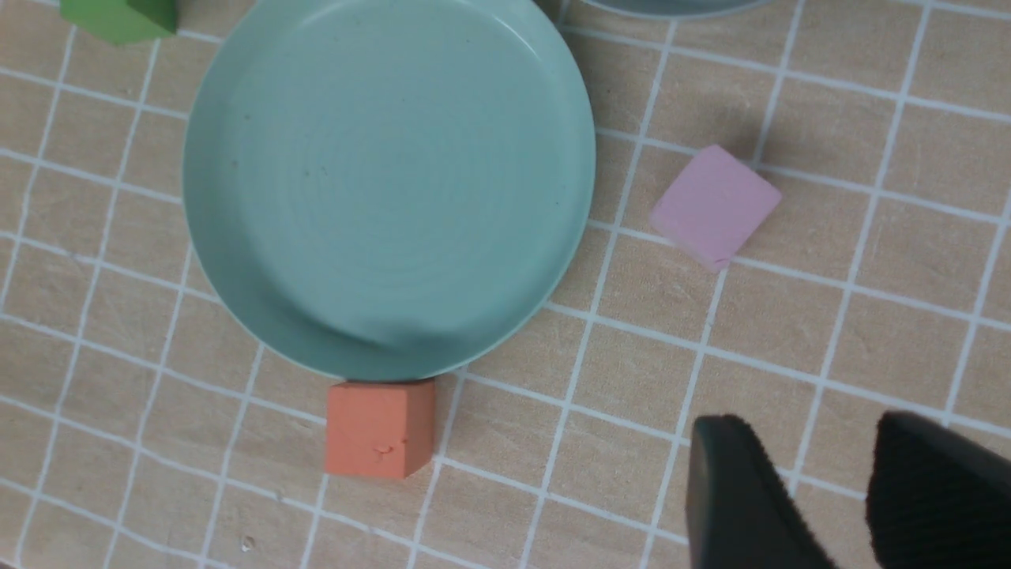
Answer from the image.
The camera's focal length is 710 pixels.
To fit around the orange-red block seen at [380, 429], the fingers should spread 5 centimeters.
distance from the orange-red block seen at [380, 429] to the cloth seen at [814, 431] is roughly 18 centimeters
